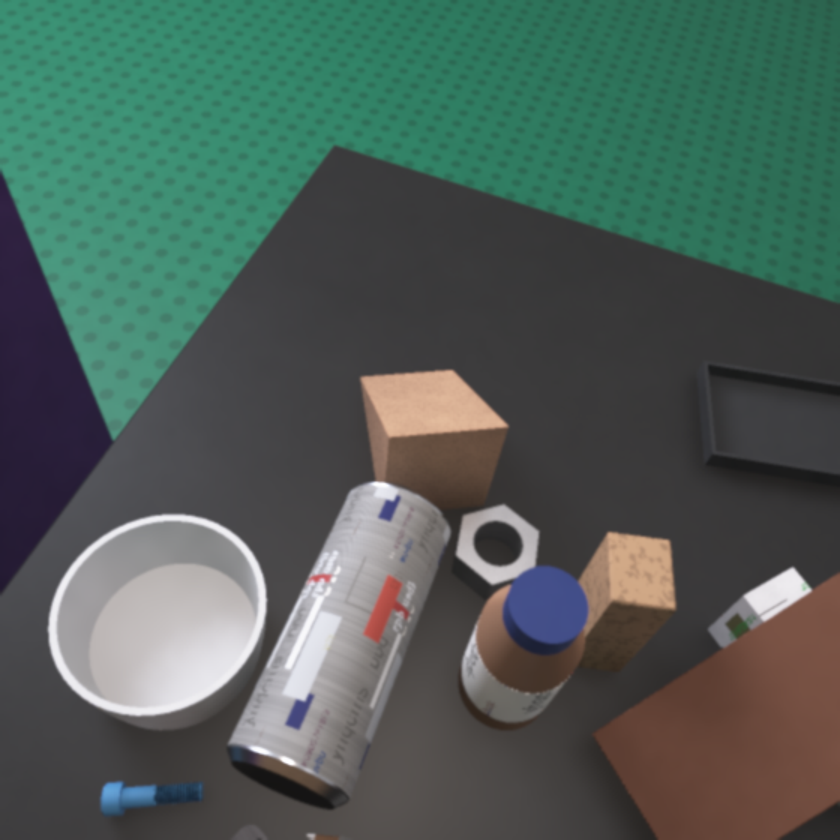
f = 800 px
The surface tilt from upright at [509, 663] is 23°.
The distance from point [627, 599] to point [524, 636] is 5.3cm.
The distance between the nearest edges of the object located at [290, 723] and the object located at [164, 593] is 0.6cm.
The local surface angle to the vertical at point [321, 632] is 74°.
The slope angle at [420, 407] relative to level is 39°.
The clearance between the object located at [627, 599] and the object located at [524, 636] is 1.0cm.
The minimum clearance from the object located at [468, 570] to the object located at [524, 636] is 2.0cm.
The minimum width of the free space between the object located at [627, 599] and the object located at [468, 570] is 2.0cm.
